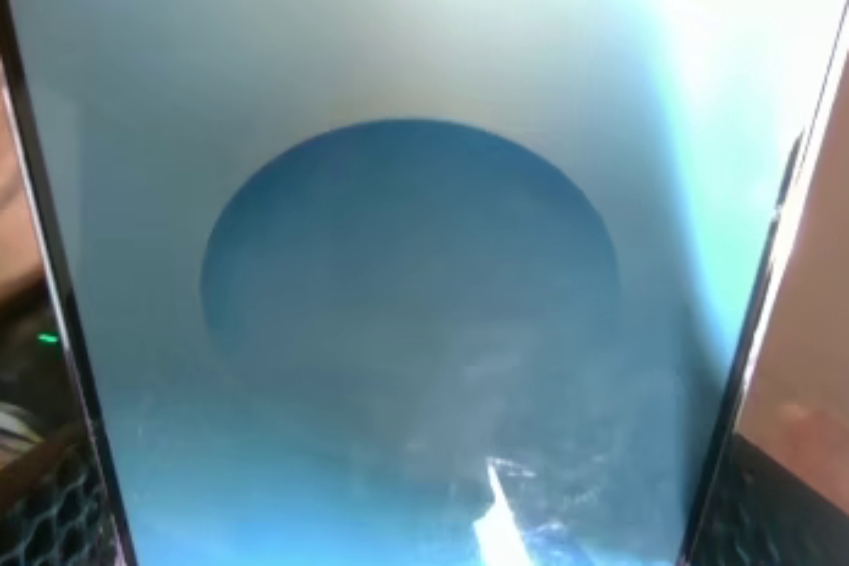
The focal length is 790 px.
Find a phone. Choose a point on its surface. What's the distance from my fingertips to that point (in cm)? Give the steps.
Where the fingertips would meet: pixel (400, 463), depth ≈ 9.5 cm
Phone: pixel (420, 20), depth ≈ 6.8 cm
Ahead = object depth − fingertip depth = 6.8 − 9.5 = -2.7 cm
Right of the fingertips ≈ 0.2 cm
Down from the fingertips ≈ -4.8 cm
Straight-line distance = √(ahead² + right² + down²) = √((-2.7)² + 0.2² + (-4.8)²) = 5.5 cm
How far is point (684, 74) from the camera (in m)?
0.069
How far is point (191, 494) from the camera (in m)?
0.092
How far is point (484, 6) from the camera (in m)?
0.067
